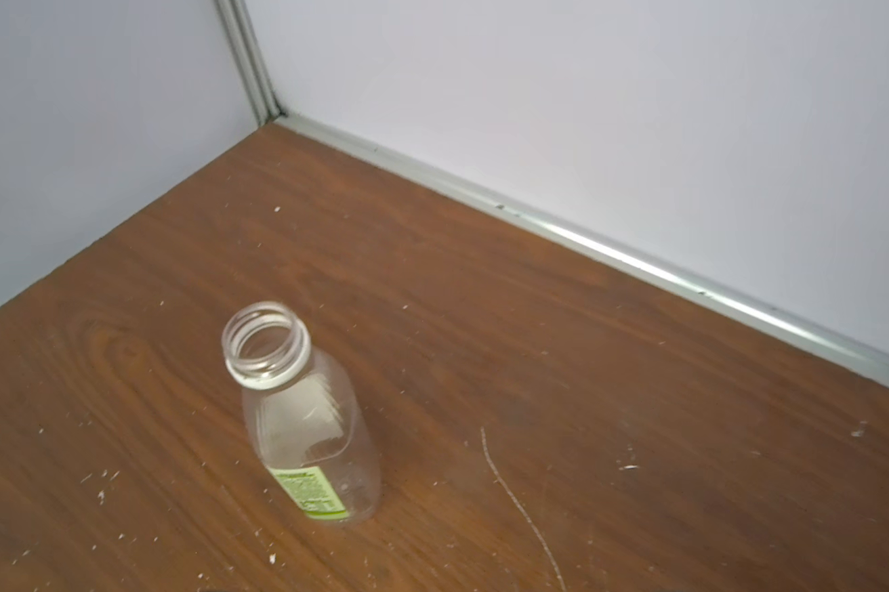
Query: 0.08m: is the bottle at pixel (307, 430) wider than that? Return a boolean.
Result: False
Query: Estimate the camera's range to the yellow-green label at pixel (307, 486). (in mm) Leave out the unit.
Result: 293
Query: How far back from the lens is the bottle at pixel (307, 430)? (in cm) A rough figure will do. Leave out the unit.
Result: 26
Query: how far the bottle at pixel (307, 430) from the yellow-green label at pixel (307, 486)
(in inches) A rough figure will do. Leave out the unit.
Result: 2
